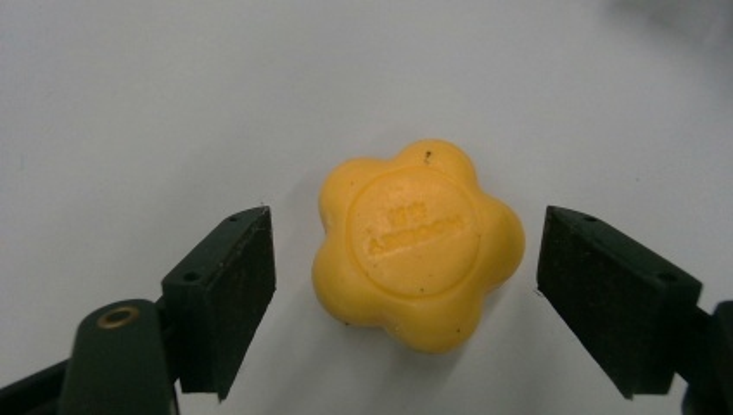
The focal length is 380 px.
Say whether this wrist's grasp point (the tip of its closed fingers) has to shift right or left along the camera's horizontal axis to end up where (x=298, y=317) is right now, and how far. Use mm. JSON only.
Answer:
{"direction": "left", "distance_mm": 34}

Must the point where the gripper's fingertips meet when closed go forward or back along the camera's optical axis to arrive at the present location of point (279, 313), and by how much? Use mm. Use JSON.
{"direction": "forward", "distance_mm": 21}

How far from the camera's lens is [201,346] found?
0.067 m

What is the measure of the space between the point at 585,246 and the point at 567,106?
0.094 meters

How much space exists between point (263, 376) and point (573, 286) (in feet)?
0.332

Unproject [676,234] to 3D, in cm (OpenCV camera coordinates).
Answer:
(11.1, 0.9, 13.3)

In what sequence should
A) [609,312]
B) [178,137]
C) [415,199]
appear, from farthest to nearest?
[178,137] → [415,199] → [609,312]

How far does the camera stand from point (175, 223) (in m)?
0.148

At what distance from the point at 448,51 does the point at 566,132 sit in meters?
0.060

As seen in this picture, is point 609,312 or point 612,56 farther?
point 612,56

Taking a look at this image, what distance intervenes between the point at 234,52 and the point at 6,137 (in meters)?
0.107

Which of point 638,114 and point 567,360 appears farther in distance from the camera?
point 638,114

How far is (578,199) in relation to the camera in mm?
140

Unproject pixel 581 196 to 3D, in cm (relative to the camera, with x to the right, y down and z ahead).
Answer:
(8.1, -0.4, 14.0)

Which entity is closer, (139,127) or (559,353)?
(559,353)

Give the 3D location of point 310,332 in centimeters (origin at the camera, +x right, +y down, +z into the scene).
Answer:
(-2.0, 4.4, 13.2)

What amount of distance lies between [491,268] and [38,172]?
0.611 ft

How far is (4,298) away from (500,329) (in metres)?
0.186

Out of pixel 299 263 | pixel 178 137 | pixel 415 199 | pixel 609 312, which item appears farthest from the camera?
pixel 178 137

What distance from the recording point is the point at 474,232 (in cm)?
10.5

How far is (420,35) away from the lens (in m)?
0.167

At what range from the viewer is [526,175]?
144 mm

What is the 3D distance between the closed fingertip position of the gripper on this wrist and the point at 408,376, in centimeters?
5.0

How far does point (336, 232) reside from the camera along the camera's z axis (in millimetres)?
109

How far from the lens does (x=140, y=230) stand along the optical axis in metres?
0.148

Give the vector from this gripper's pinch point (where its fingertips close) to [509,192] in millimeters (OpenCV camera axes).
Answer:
(45, -13, 29)

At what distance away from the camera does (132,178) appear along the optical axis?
0.155 metres
